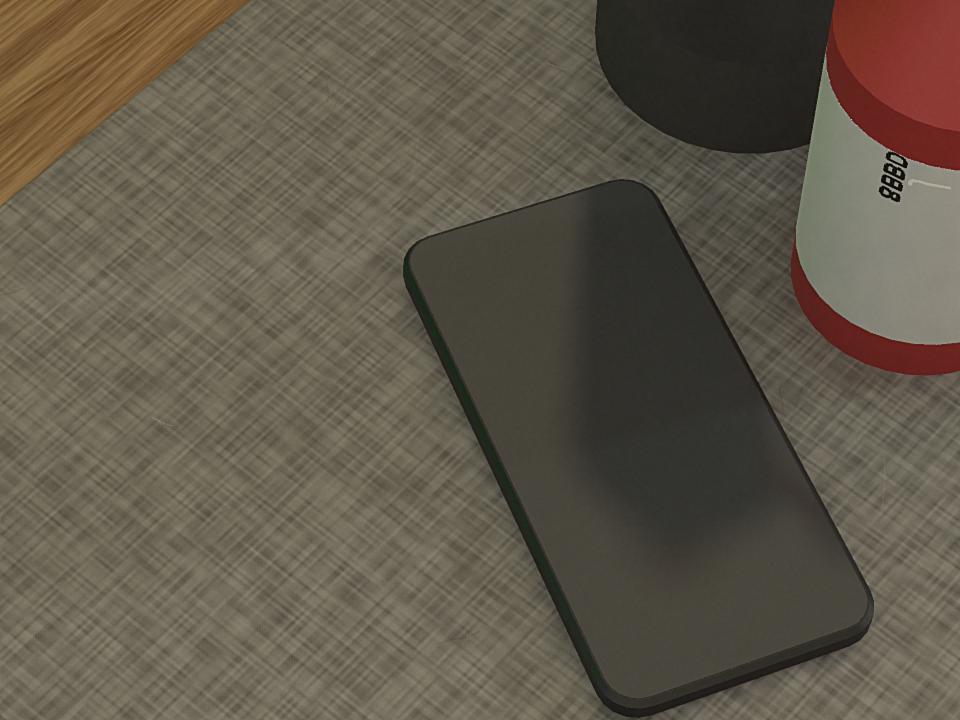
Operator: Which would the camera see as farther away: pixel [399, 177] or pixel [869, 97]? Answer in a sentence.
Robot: My answer is pixel [399, 177].
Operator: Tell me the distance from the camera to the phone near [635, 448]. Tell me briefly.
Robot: About 78.8 cm from the camera.
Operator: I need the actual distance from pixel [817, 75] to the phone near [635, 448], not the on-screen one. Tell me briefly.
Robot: Estimated: 12.6 cm.
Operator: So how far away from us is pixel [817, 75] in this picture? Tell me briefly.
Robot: Close to 83.3 cm.
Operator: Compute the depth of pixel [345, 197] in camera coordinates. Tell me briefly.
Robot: About 84.6 cm.
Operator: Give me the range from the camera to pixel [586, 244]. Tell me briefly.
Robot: About 82.7 cm from the camera.
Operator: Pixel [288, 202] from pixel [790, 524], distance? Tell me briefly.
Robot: Around 17.7 cm, point to point.
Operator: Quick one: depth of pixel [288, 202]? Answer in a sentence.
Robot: The depth is 84.4 cm.
